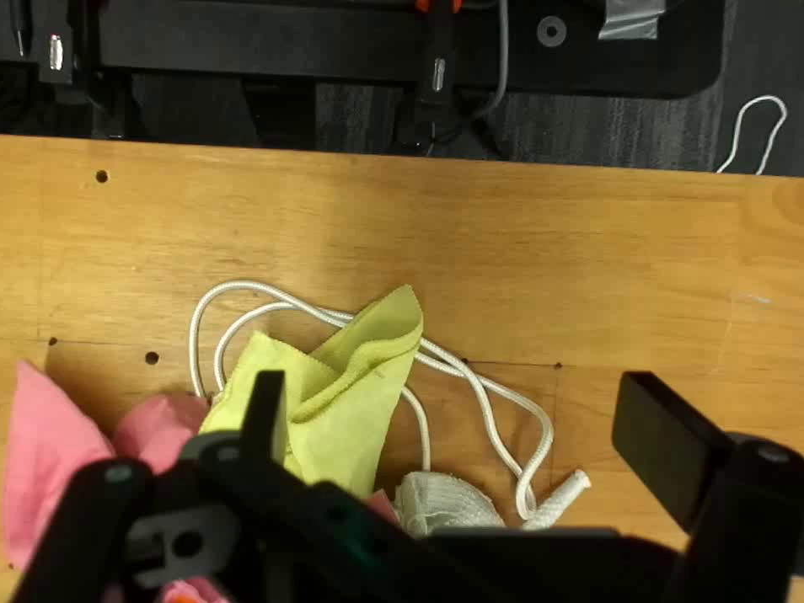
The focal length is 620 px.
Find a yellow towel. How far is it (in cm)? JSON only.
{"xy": [346, 380], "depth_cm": 38.5}
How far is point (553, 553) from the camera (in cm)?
9.2
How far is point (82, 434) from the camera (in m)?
0.39
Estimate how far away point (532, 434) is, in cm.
44.4
